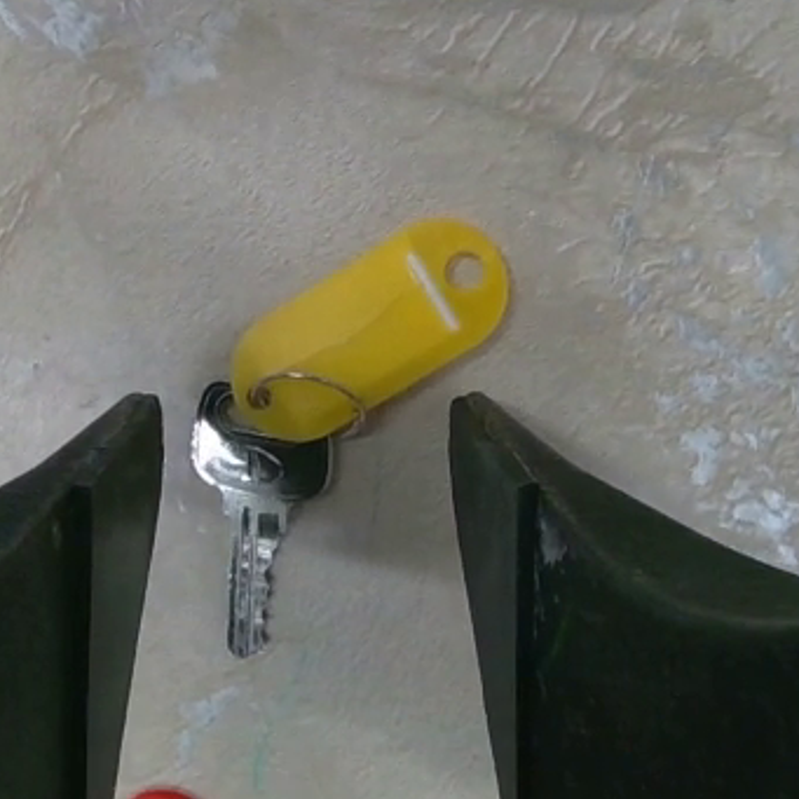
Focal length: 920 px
In the approach direction, what's the distance between the fingertips and the yellow-tagged key near 422,301?
0.012m.
so is the yellow-tagged key near 422,301 left of the tool tip or what
No.
